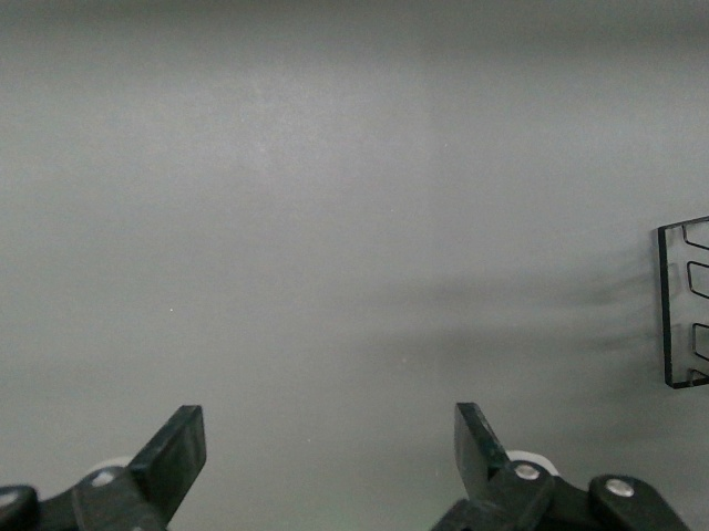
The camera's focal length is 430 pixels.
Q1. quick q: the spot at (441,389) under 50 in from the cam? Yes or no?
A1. yes

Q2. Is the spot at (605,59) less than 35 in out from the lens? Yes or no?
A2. yes

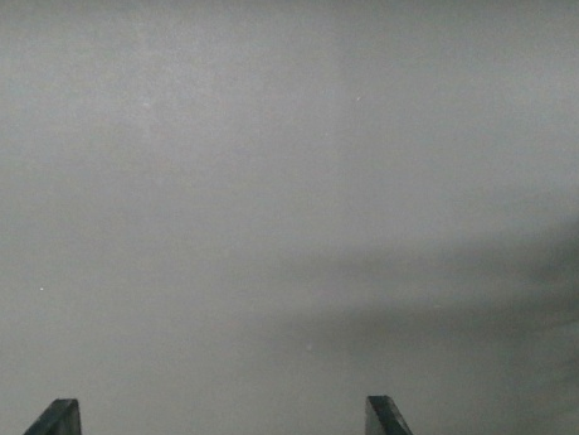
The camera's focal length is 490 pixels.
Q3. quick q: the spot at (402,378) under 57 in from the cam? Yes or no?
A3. yes

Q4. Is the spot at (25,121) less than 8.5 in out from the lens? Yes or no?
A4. no

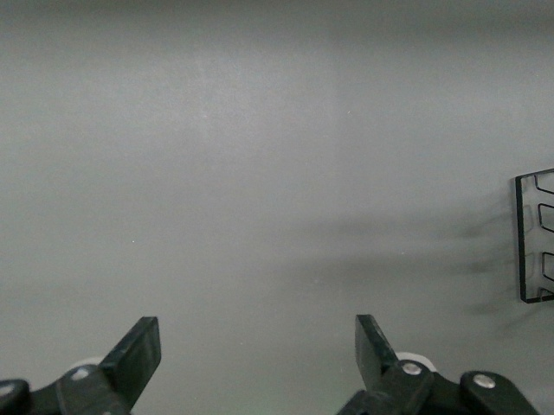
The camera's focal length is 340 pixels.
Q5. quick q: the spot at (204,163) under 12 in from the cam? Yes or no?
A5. no

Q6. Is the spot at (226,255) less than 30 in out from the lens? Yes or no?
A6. yes

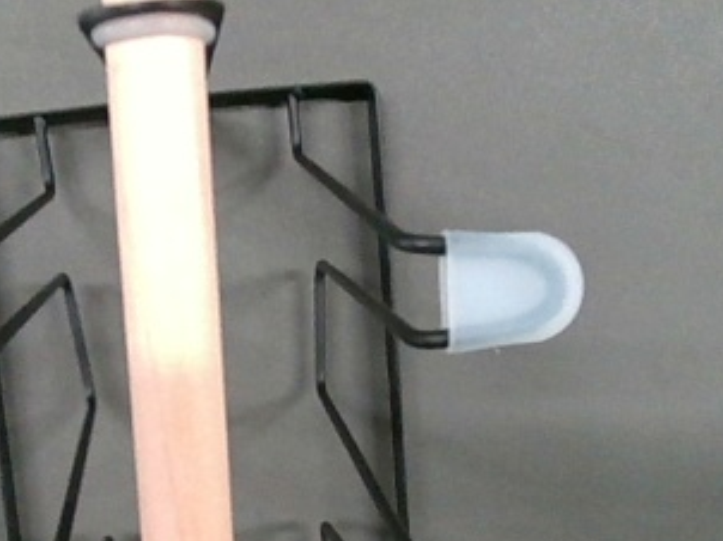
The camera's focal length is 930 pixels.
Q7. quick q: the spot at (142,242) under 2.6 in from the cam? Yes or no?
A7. no

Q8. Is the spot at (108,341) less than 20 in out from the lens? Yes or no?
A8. yes

